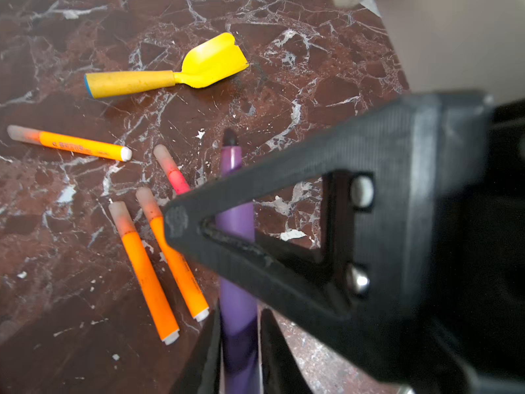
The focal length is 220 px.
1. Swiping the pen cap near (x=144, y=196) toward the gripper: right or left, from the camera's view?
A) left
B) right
B)
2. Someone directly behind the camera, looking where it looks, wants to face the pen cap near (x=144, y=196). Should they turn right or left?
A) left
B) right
A)
